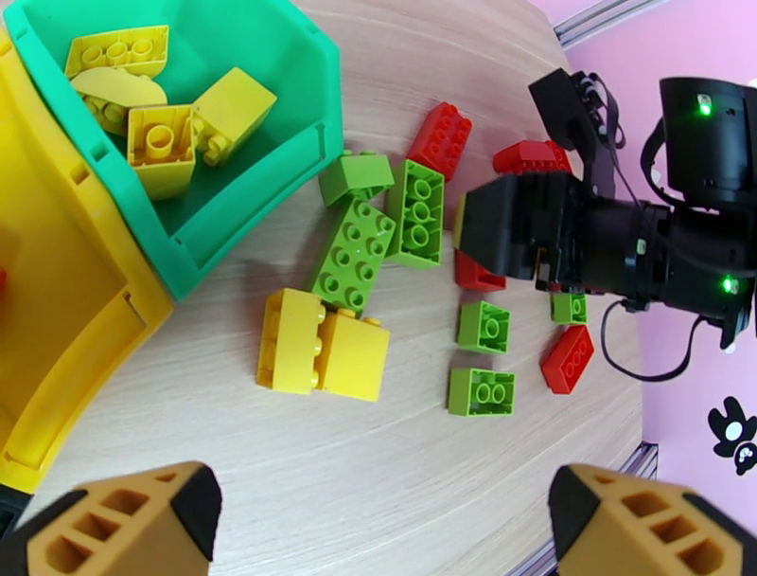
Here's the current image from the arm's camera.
- Counting everything to the gripper's left as seen by the camera, is the red lego seen at (x=440, y=142) one of the things counted?
- no
- If the camera fired its flash, would the yellow brick seen at (x=290, y=343) catch more of that light than the red lego seen at (x=440, y=142)?
- yes
- If I poke the yellow bin seen at (x=82, y=298) on its left side, will it slide toward the centre of the photo?
- yes
- If the picture were flipped upside down, would the red lego seen at (x=440, y=142) be below the yellow brick seen at (x=290, y=343)?
- yes
- Judging sizes from this photo as if everything were the same distance away, would you overestimate or underestimate the size of the red lego seen at (x=440, y=142) relative to the yellow brick seen at (x=290, y=343)?
- underestimate
- Which side of the image, right or left, is farther from the yellow bin seen at (x=82, y=298)?
- right
